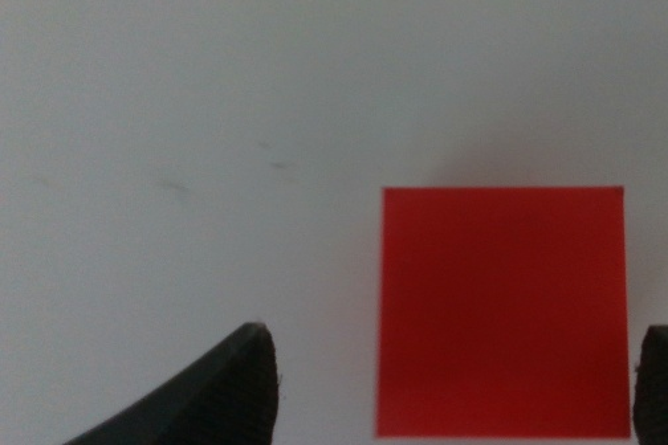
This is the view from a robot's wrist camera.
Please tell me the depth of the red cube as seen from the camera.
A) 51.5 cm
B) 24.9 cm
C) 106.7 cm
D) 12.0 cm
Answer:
D
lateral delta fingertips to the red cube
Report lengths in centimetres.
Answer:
1.0 cm right.
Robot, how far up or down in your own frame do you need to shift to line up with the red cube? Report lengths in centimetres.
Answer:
1.1 cm up.
